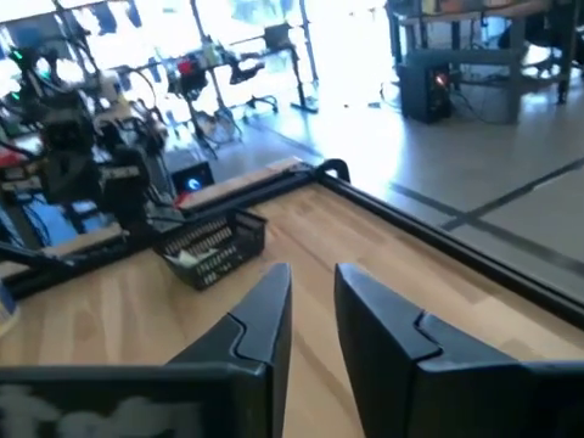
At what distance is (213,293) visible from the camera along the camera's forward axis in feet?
1.861

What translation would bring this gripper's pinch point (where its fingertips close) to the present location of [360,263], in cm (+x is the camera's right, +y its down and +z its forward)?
(8.8, 4.4, 44.9)

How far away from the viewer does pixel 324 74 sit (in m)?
4.931

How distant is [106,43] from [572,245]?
13.728 feet

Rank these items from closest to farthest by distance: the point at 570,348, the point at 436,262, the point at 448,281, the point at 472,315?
the point at 570,348, the point at 472,315, the point at 448,281, the point at 436,262

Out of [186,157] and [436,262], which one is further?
[186,157]

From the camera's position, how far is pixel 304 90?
4993 mm

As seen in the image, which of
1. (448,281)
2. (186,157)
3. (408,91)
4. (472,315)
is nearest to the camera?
(472,315)

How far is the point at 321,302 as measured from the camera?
506 mm

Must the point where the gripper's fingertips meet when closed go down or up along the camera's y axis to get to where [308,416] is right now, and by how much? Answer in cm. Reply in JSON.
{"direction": "down", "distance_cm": 16.6}

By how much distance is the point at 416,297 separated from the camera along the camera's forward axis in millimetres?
478

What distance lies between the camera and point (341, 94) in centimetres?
495.9

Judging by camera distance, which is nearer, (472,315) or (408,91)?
(472,315)

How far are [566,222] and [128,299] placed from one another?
83.80 inches

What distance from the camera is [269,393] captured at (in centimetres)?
6.1

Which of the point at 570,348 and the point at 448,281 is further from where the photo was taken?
the point at 448,281

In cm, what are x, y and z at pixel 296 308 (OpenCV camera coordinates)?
(0.5, 11.3, 50.3)

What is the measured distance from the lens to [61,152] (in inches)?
20.26

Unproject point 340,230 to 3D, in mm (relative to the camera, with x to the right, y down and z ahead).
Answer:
(78, 19, 646)

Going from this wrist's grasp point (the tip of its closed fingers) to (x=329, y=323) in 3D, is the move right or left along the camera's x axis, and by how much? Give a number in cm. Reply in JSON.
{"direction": "right", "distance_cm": 3.6}

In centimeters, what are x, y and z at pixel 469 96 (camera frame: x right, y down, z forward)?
(166.5, -115.1, 374.1)

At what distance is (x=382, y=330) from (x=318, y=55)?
5.185 m

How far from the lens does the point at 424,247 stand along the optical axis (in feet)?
1.840

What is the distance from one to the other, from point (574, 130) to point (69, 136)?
10.983 ft

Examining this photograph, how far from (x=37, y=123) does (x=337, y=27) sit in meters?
4.905

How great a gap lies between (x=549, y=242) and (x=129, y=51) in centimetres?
400.3

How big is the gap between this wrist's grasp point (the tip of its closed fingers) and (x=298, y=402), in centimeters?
31.8
